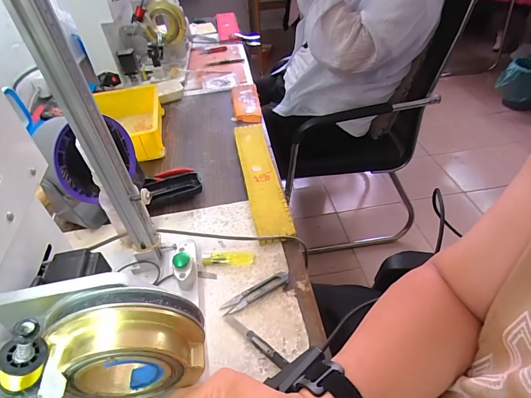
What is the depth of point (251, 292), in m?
0.459
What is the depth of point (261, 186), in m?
0.643
